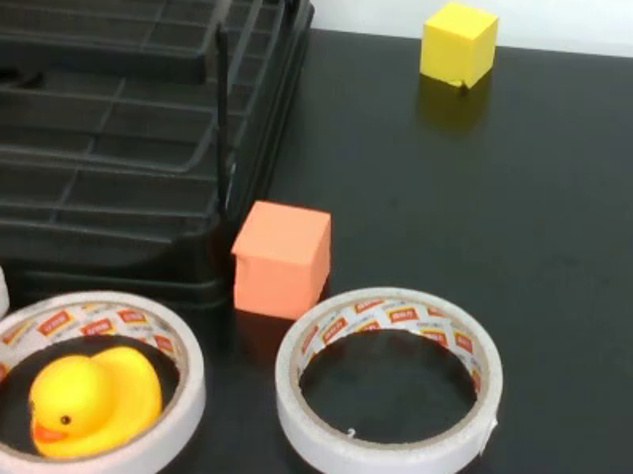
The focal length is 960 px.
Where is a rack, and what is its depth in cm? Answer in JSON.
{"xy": [69, 107], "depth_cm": 52.8}
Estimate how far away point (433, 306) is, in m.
0.433
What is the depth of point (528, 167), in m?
0.543
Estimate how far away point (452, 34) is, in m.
0.589
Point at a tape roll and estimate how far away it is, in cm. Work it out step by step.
Location: (355, 462)
Edge pixels: (277, 389), (501, 389)
Size in the image = 501 − 277 = 224 px
Real size ≈ 9.2 cm
Depth = focal length × real size / size in the image = 960 × 9.2 / 224 = 39.4 cm
